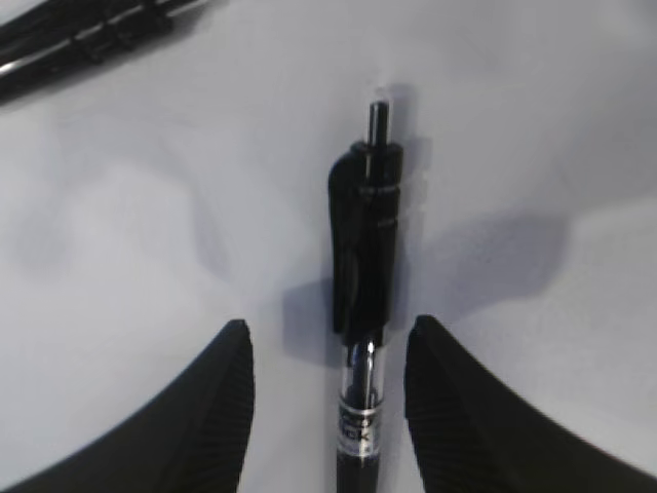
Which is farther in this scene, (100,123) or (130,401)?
(130,401)

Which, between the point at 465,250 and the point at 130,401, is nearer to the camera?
the point at 465,250

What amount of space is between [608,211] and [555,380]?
0.05m

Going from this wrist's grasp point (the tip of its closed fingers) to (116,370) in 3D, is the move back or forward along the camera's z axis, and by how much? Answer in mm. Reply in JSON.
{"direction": "forward", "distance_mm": 21}

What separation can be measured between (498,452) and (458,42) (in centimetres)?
7.5

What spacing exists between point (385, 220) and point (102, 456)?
0.07 meters

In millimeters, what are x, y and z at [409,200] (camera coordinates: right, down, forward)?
(18, -6, 115)

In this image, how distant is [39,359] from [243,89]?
9.9 cm

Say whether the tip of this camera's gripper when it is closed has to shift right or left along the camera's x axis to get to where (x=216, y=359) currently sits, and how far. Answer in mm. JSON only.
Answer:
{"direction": "left", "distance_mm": 20}

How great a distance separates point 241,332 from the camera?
0.11m

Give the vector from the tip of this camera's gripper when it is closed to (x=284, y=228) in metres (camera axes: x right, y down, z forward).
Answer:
(-0.010, -0.025, 0.000)

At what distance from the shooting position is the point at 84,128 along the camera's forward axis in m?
0.12

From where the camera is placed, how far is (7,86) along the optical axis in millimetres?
107

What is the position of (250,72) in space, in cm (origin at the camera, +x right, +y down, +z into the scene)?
(-1.7, -3.3, 10.8)

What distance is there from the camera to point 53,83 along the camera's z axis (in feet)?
0.37

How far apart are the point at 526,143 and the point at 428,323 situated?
44 millimetres

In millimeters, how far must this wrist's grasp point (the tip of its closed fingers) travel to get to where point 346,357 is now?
9

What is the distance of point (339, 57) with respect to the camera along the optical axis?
10.5 cm

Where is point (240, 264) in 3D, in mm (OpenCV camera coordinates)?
(-22, 9, 126)

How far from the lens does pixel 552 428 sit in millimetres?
74

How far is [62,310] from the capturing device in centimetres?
13.6

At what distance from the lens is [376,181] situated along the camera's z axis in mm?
105

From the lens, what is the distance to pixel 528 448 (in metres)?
0.07

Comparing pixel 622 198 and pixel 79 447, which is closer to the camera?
pixel 622 198

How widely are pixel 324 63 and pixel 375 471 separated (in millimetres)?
105
